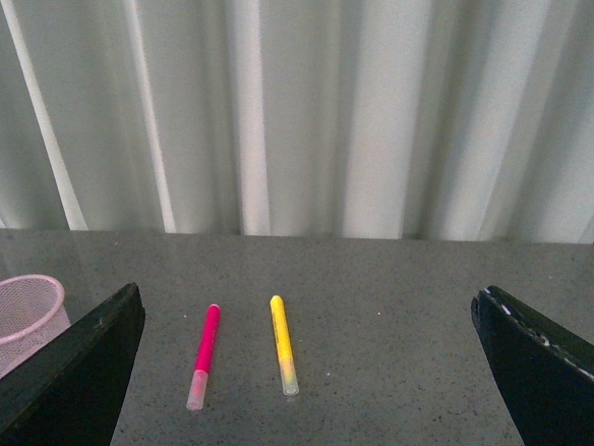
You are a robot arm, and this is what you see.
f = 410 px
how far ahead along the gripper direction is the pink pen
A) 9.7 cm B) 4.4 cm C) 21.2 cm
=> C
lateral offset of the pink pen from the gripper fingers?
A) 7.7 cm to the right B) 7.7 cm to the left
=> B
